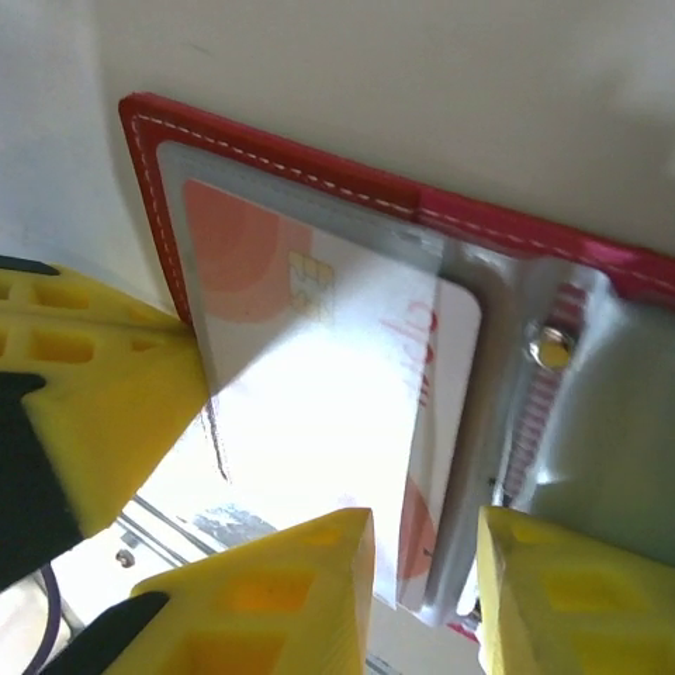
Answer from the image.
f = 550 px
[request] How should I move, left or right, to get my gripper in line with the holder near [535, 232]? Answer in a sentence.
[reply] The lateral correction needed for the holder near [535, 232] is to the right.
